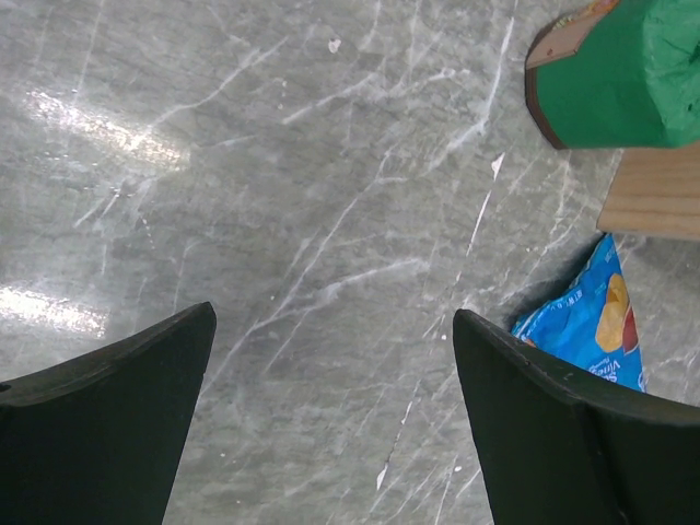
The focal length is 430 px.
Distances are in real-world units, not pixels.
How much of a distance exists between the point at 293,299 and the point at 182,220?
0.098 meters

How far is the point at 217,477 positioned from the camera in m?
0.324

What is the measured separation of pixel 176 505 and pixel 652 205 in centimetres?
48.8

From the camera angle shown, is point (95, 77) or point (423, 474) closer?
point (95, 77)

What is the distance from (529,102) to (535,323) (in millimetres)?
198

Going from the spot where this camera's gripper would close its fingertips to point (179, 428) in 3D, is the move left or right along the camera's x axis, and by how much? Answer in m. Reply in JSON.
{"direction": "left", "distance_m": 0.043}

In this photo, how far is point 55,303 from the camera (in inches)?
10.37

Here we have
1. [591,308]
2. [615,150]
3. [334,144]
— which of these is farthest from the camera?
[615,150]

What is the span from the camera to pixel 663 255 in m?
0.503

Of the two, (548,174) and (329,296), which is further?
(548,174)

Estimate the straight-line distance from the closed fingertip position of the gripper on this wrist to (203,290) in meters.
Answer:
0.176

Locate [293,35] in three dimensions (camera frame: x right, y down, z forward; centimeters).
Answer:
(-3.8, -16.0, 29.5)

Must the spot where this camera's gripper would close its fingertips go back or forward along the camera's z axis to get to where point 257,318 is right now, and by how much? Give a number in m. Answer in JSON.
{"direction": "forward", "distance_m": 0.168}

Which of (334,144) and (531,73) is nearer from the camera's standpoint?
(334,144)

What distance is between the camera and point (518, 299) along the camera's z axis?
1.376 feet

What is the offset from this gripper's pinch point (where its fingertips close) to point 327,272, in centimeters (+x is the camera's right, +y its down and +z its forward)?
(-1.0, -1.2, 18.4)

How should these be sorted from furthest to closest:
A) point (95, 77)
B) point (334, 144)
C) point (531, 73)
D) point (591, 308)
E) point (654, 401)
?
point (591, 308) → point (531, 73) → point (334, 144) → point (95, 77) → point (654, 401)

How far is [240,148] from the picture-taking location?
11.54 inches

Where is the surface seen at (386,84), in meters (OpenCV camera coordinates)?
(0.029, -0.139, 0.329)

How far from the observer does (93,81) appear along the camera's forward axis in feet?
0.831

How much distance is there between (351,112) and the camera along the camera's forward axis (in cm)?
32.1

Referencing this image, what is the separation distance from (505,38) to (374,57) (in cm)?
13.1

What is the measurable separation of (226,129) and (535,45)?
11.14 inches

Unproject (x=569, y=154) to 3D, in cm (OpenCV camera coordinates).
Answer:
(21.7, -10.9, 41.7)

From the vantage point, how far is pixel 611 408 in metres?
0.064

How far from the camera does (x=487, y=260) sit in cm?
39.6

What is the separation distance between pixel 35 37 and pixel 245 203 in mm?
148
